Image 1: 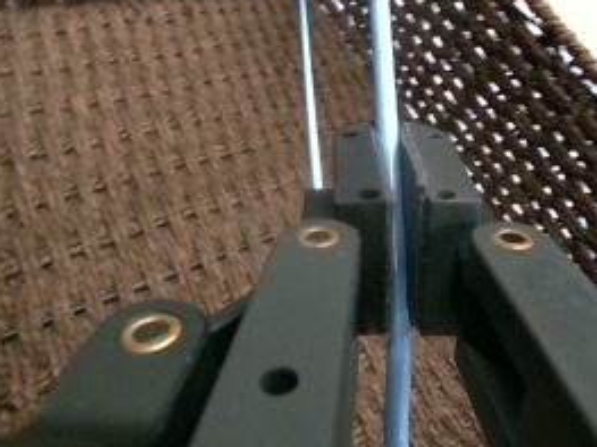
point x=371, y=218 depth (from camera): 9 centimeters
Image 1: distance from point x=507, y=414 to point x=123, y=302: 17 centimeters
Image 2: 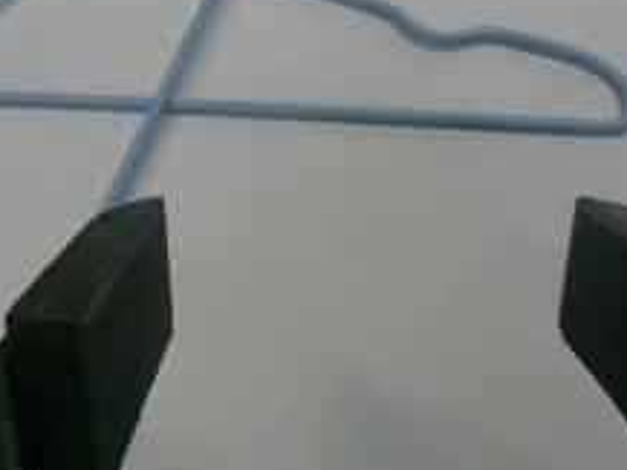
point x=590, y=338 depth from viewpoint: 9 centimeters
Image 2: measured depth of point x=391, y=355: 16 centimeters
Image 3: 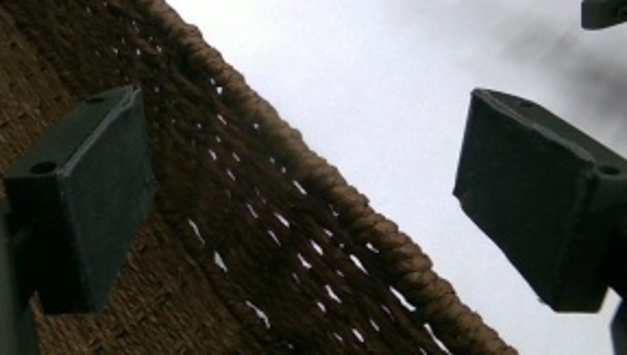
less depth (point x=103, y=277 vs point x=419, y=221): point x=103, y=277
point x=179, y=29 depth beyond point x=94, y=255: 7 centimeters
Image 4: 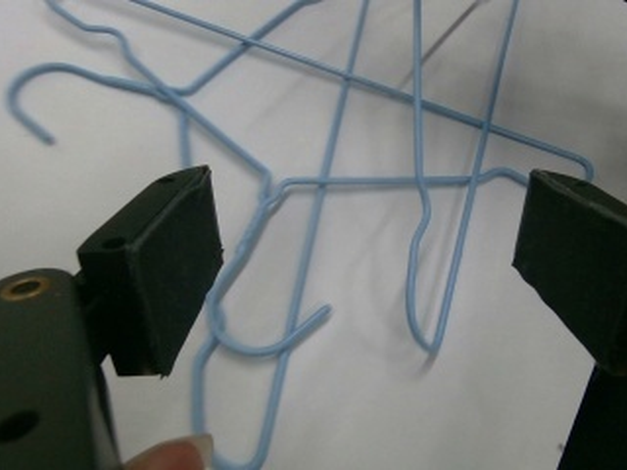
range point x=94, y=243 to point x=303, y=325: 15 centimeters
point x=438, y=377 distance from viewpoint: 21 centimeters
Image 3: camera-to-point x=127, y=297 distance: 20 centimeters
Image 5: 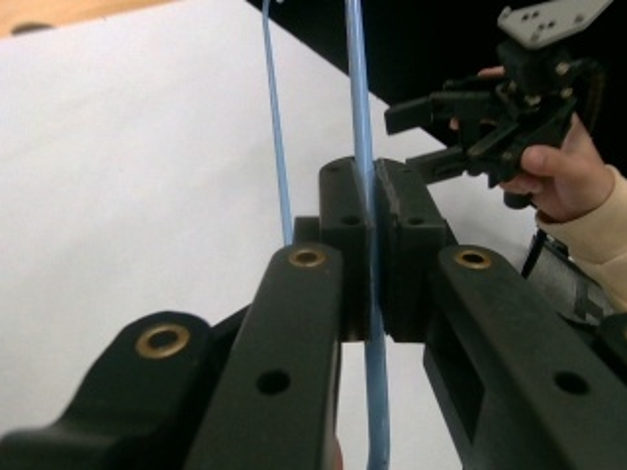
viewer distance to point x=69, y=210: 30 centimeters
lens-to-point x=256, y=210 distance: 36 centimeters
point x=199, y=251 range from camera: 32 centimeters
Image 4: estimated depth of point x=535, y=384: 21 centimeters
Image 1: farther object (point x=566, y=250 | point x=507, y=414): point x=566, y=250
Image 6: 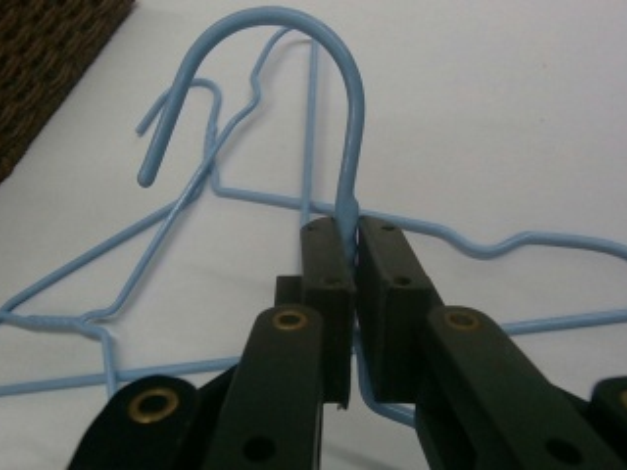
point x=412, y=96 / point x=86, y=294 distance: 21 centimeters
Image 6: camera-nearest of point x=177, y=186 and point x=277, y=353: point x=277, y=353
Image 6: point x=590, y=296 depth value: 18 centimeters
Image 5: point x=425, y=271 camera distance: 9 centimeters
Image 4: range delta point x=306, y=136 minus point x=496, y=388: 6 centimeters
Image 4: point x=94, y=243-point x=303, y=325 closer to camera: point x=94, y=243
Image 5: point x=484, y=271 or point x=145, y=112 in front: point x=484, y=271
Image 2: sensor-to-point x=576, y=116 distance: 20 centimeters
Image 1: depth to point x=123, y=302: 21 centimeters
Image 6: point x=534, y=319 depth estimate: 18 centimeters
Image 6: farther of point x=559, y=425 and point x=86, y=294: point x=86, y=294
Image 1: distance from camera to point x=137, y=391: 6 centimeters
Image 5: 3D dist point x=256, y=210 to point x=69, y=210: 13 centimeters
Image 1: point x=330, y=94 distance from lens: 30 centimeters
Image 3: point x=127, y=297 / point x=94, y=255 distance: 14 centimeters
